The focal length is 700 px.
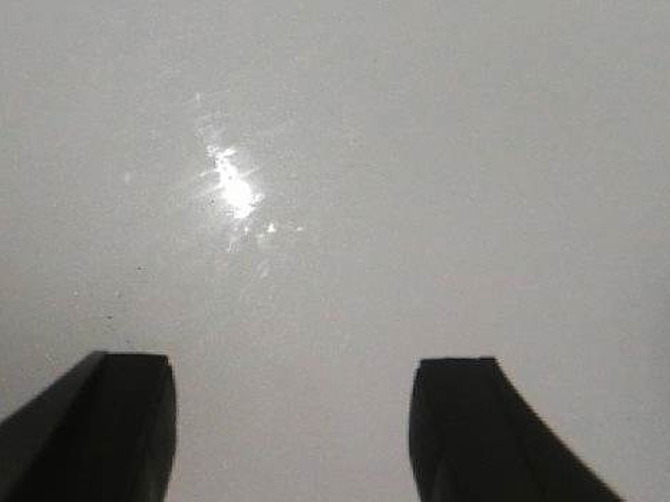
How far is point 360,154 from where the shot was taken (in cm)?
38.9

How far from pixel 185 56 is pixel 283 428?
225mm

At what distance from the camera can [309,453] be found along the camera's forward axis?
32.3cm

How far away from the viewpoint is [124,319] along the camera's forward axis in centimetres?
34.5

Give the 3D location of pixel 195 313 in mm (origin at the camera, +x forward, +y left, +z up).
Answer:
(348, 69, -31)

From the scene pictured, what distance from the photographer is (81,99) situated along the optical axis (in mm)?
398

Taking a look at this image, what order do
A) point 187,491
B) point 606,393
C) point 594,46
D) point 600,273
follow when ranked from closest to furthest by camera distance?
point 187,491, point 606,393, point 600,273, point 594,46

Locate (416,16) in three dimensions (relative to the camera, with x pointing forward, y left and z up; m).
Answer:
(0.431, -0.050, 0.143)

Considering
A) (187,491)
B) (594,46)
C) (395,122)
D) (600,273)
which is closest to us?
(187,491)

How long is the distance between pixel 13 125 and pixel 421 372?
0.350 metres

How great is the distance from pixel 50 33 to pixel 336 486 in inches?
12.13

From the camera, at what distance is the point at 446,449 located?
93 millimetres

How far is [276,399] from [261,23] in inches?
8.99

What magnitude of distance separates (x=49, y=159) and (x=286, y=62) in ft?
0.479

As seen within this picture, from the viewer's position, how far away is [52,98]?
0.397m

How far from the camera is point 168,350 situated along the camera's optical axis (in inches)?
13.38

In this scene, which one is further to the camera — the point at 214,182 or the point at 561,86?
the point at 561,86

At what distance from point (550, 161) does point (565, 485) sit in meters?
0.329

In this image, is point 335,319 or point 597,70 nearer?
point 335,319

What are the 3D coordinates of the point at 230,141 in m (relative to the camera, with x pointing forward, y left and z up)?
(0.390, 0.059, 0.061)

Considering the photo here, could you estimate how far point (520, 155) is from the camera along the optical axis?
0.393m

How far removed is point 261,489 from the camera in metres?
0.317

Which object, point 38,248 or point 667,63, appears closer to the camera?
point 38,248
